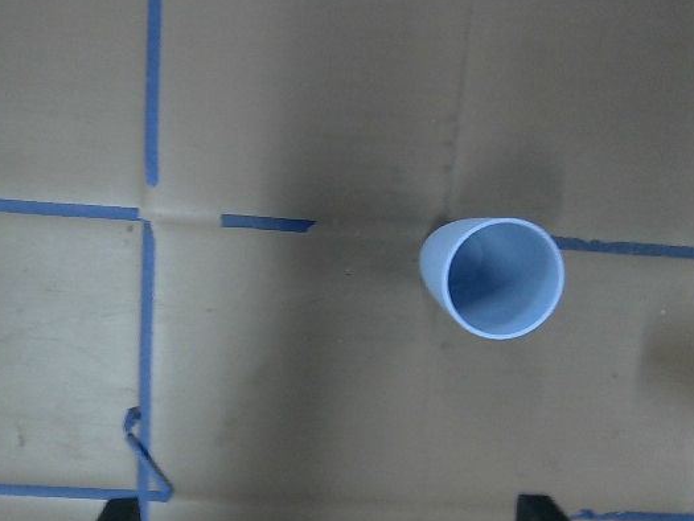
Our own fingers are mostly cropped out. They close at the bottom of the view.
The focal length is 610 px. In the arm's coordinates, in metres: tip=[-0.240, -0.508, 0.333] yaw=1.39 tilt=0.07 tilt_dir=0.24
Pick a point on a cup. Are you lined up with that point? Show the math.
Cup: pixel (493, 273)
Going straight down, the gripper lands at: (287, 283)
Error right in the picture ≈ 0.159 m
Error up in the picture ≈ 0.011 m
Picture right, in the arm's axes = (cos(yaw), sin(yaw)) = (cos(1.39), sin(1.39)) = (0.180, 0.984)
Picture up, in the arm's axes = (-sin(yaw), cos(yaw)) = (-0.984, 0.180)
Move = error right * picture right + error up * picture up = 0.159 * (0.180, 0.984) + 0.011 * (-0.984, 0.180) = (0.018, 0.158) m
Target = tip + move = (-0.240, -0.508) + (0.018, 0.158) = (-0.222, -0.350) m
Length of the move = sqrt(0.018^2 + 0.158^2) = 0.159 m
Lined up (within 0.02 m)? 0.159 >= 0.02, so no
